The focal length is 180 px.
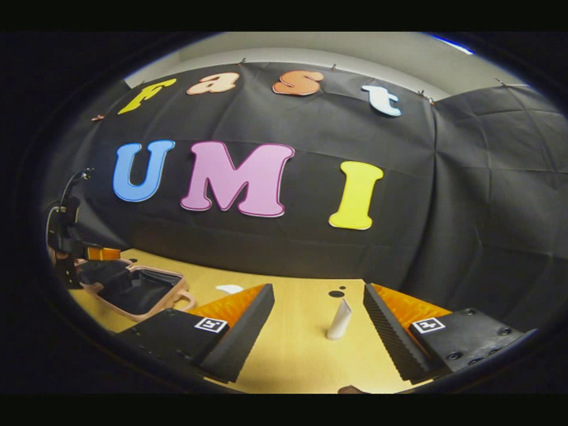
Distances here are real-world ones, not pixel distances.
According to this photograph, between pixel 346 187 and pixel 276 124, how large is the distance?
0.35 meters

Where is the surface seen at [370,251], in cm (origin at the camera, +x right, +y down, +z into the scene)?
(33.0, 16.8, 61.8)

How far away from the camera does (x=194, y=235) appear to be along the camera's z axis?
61.6 centimetres

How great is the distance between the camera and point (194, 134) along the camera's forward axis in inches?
20.98

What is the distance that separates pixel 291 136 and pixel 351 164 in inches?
8.97

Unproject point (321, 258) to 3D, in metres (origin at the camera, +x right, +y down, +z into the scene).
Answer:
(0.134, 0.189, 0.625)

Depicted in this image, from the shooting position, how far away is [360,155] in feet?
1.81

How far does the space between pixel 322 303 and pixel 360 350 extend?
23.1 centimetres

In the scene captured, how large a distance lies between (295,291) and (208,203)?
0.45 metres

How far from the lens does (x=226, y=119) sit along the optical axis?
0.53 metres

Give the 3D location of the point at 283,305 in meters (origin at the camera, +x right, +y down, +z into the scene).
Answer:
(-0.015, 0.300, 0.458)

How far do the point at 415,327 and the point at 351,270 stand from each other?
2.127ft

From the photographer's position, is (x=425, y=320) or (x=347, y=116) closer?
(x=425, y=320)

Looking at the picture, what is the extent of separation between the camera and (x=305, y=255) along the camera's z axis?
2.045 ft

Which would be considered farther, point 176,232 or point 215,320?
point 176,232

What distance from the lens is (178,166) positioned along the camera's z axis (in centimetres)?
55.5

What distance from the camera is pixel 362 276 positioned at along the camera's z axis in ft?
2.10

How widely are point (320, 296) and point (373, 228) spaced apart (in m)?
0.34

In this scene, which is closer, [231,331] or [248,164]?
[231,331]

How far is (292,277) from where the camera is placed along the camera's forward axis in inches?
25.24

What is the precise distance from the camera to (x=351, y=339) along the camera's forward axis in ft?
0.95
